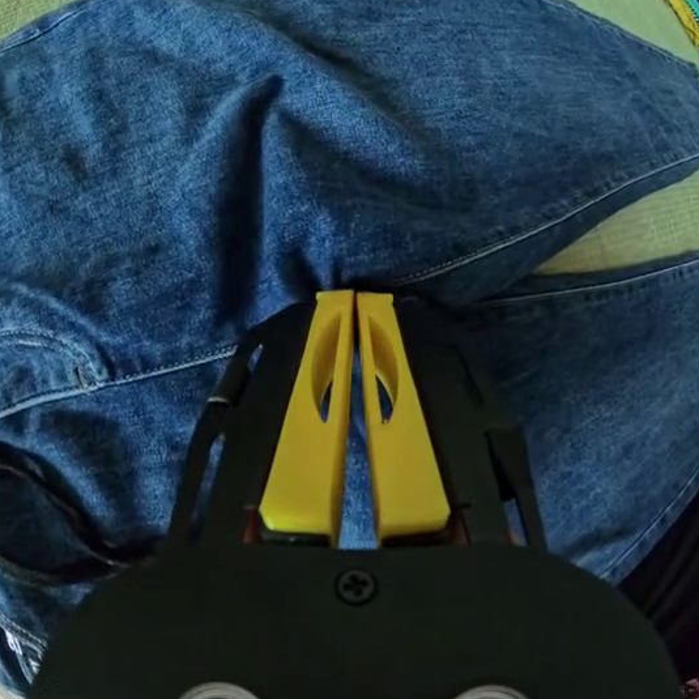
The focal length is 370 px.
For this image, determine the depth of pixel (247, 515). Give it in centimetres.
Somewhere near 6.6cm.
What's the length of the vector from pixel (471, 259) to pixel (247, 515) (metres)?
Around 0.169m.
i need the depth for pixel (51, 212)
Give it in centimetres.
Approximately 14.5cm.
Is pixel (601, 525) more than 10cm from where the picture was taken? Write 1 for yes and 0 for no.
1
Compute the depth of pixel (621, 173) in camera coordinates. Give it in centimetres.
It's about 23.7cm away.
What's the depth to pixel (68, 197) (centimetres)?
Roughly 14.8cm.
